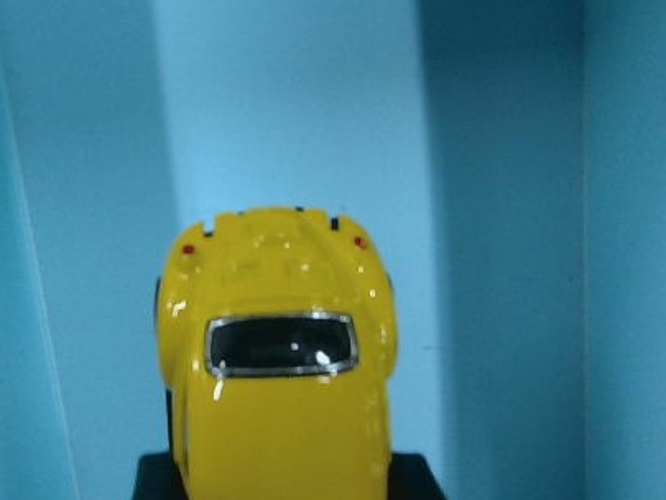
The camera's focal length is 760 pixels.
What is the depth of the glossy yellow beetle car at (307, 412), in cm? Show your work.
Real size ~ 4.1 cm
Edge pixels: (171, 412), (387, 412)
Size in pixels = 387 - 171 = 216 px
Distance = focal length * real size / size in pixels = 760 * 4.1 / 216 = 14.4 cm
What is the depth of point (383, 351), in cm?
14.8
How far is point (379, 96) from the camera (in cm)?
29.1
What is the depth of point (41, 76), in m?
0.288
